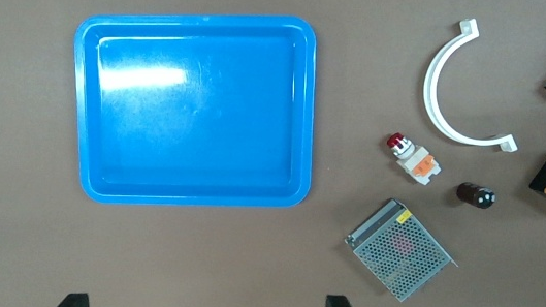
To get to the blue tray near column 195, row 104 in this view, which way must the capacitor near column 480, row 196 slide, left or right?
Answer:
Left
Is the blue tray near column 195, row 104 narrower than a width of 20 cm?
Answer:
No
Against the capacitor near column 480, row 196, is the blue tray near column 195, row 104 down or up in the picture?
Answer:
Up
